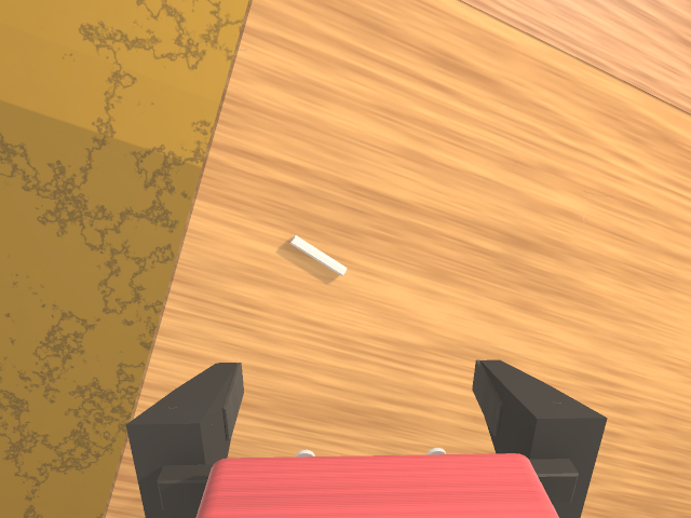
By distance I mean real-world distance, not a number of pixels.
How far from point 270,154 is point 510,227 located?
6.01 inches

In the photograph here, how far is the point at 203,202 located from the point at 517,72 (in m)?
0.194

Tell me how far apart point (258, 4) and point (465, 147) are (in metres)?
0.137

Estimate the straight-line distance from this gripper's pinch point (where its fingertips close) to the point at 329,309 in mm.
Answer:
111

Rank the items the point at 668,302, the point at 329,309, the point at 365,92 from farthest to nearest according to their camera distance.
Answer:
the point at 668,302 → the point at 329,309 → the point at 365,92

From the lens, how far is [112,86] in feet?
3.418

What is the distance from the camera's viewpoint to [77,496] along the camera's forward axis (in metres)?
1.278

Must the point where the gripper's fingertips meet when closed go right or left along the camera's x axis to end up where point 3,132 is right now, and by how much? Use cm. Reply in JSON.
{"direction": "left", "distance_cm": 78.6}

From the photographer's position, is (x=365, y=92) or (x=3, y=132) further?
(x=3, y=132)

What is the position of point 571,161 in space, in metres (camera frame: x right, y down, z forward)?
(0.139, -0.060, 0.277)

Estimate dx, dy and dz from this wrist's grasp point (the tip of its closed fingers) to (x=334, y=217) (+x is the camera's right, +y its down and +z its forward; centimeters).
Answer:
(-1.2, -6.8, 9.6)

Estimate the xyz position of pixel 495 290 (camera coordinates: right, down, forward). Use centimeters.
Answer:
(9.6, 2.1, 29.1)

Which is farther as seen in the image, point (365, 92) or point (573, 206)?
point (573, 206)

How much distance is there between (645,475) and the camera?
0.348 metres

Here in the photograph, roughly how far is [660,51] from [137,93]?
1065mm

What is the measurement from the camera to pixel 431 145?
0.263 m

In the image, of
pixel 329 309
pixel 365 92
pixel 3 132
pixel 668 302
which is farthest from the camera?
pixel 3 132

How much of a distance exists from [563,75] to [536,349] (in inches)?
6.84

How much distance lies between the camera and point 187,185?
1117 millimetres

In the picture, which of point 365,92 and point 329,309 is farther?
point 329,309

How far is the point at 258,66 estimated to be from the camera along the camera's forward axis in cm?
23.9

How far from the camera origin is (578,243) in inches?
11.47

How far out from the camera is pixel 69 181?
107.8cm

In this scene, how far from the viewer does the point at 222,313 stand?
0.883 ft

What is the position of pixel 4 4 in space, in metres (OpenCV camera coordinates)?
(-0.735, -0.549, 0.975)

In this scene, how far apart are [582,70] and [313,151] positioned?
0.541 ft
